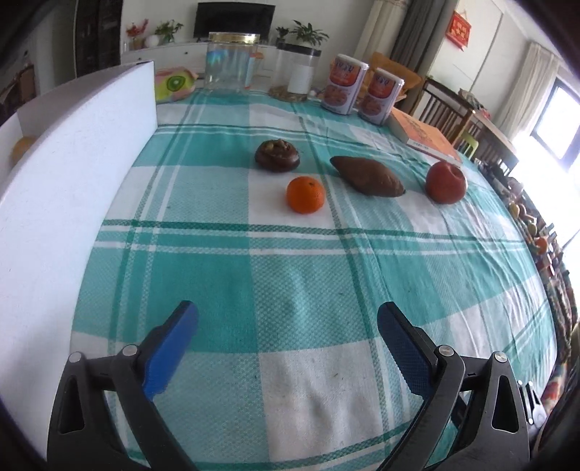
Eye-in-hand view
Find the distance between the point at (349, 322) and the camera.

14.9cm

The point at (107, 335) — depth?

10.2cm

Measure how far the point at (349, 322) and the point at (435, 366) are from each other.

9.2cm

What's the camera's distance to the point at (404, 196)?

26.0cm

